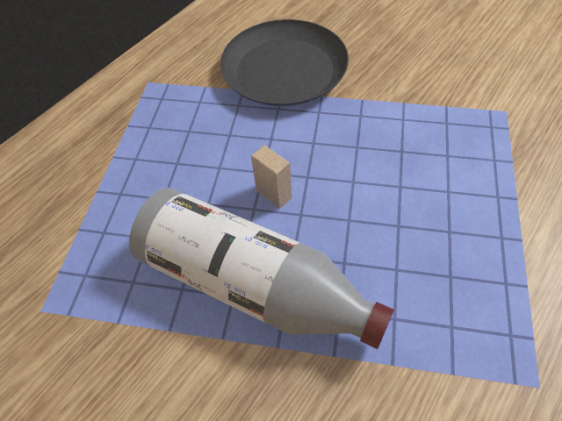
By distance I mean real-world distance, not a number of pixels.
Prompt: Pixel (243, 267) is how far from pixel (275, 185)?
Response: 0.097m.

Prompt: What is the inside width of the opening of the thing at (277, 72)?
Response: 0.137m.

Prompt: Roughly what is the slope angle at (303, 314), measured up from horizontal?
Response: 56°.

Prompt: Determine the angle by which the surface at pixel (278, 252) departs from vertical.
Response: 77°.

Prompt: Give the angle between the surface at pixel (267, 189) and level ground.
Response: 90°.

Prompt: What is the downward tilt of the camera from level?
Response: 56°.

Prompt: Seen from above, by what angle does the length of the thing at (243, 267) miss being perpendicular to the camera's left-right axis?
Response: 58°.

